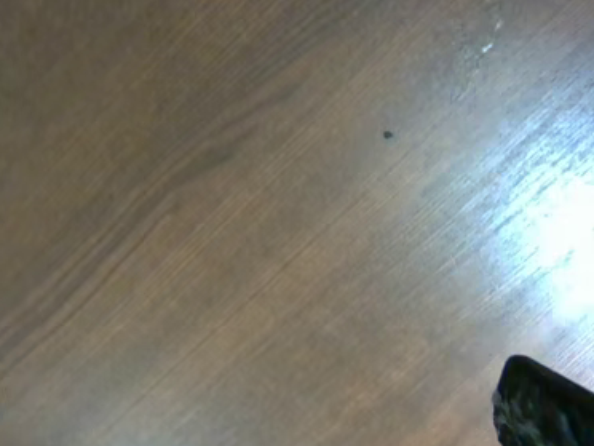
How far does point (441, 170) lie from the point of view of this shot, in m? It's 0.325 metres away.
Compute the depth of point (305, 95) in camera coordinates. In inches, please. I'd say 11.9 inches.
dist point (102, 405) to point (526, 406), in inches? ~12.3 inches
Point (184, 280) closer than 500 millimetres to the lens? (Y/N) Y
